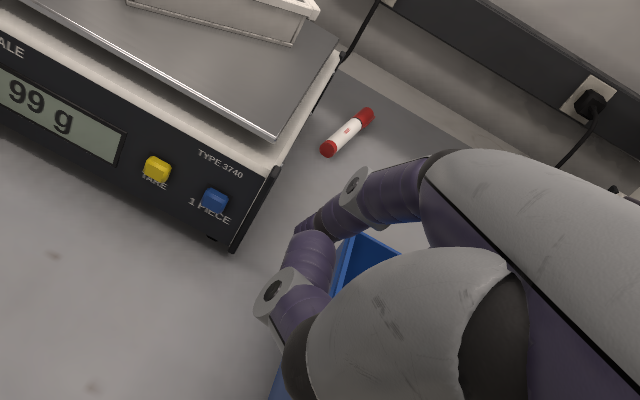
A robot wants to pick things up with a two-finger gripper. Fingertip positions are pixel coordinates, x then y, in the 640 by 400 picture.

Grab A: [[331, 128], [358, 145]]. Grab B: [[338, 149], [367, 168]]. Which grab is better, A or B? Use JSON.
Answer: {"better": "A", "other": "finger_hits_object"}

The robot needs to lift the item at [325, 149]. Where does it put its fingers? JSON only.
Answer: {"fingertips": [[335, 124], [360, 143]]}

